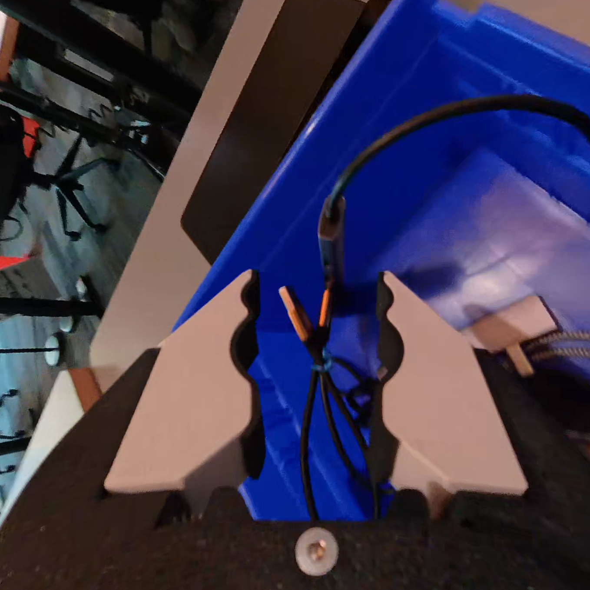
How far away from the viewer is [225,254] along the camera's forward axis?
195mm

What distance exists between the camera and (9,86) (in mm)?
1117

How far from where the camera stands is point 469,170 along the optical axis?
21.2 centimetres

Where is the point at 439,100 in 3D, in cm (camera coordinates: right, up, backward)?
(7.5, 9.9, -17.8)

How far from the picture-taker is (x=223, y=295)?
11.8cm

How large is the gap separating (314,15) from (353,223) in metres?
0.21

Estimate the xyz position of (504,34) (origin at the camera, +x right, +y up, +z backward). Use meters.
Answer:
(0.070, 0.086, -0.116)

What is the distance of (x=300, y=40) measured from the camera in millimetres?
314

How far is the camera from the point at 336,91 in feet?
0.51

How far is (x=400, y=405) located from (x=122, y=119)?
7.682 ft

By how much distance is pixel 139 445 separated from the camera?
7.0cm

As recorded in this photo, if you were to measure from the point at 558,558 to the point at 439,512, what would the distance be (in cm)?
1.9

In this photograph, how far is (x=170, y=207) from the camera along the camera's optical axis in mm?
429

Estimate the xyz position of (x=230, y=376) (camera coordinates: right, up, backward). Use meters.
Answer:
(-0.015, -0.020, -0.085)

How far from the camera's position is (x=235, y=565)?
47 mm

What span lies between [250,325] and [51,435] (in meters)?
0.59

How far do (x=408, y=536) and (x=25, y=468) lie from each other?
0.77 metres
